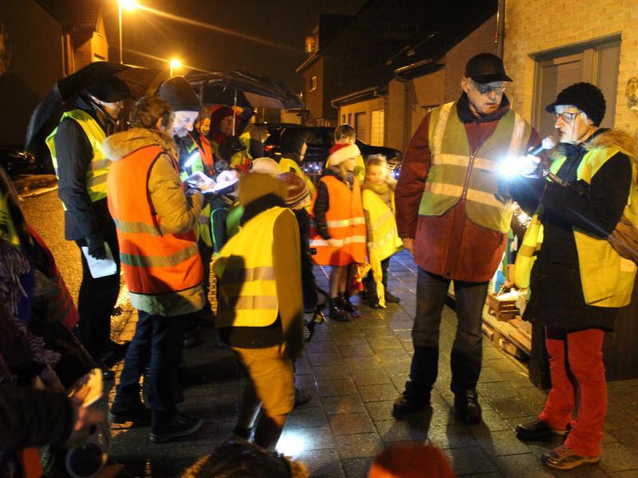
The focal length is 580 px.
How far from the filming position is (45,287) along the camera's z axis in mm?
1917

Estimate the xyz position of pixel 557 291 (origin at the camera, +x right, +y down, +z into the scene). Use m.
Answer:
(1.44, 0.31, 3.49)

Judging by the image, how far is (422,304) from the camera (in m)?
4.18

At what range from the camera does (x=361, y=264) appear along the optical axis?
6.53 m

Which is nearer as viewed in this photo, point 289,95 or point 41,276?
point 41,276

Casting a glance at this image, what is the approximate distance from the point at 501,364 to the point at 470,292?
1.33 m

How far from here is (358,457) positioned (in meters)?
3.62

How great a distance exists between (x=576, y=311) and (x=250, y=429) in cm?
203

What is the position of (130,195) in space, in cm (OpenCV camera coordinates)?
(-115, -27, 355)

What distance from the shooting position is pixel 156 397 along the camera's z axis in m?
3.79

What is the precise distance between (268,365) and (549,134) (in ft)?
21.1

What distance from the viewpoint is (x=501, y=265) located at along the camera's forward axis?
5657mm

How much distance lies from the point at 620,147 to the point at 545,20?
5148 mm

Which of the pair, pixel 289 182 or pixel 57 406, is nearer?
pixel 57 406

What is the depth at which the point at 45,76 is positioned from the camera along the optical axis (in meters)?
36.9

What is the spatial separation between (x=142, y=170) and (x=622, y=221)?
284cm

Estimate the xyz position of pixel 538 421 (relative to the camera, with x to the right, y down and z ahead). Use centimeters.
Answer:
(145, 121, 382)

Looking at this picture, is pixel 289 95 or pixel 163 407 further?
pixel 289 95

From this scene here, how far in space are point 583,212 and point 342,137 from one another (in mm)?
3671

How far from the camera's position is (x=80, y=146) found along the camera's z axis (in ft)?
14.7

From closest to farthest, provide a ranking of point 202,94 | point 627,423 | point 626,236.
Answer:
point 626,236
point 627,423
point 202,94

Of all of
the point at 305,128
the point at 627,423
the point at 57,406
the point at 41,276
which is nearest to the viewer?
the point at 57,406

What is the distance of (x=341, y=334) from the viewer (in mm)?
5847
